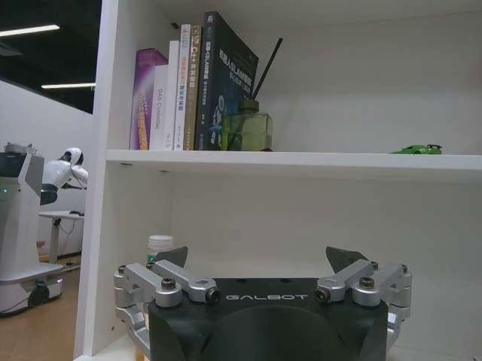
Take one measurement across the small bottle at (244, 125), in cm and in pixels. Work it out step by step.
Physical size ~ 9.4 cm
Edge pixels: (222, 125), (272, 125)
Size in pixels = 272 - 222 = 50 px
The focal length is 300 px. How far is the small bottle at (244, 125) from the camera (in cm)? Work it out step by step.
Depth = focal length * physical size / size in pixels = 300 * 9.4 / 50 = 56.4 cm
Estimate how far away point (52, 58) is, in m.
6.091
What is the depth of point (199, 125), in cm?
51.5
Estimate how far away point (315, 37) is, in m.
0.655
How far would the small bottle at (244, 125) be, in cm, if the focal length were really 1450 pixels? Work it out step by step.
Depth = focal length * physical size / size in pixels = 1450 * 9.4 / 50 = 272.6 cm
